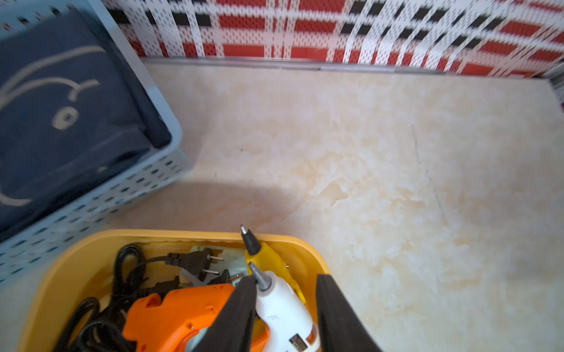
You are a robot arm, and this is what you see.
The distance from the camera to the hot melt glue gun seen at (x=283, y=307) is 0.140 m.
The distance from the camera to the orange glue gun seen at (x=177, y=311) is 0.163 m.
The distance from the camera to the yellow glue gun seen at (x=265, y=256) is 0.167 m.
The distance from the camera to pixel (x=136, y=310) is 0.168 m.
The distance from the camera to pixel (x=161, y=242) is 0.221 m.
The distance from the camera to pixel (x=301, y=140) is 0.292 m.
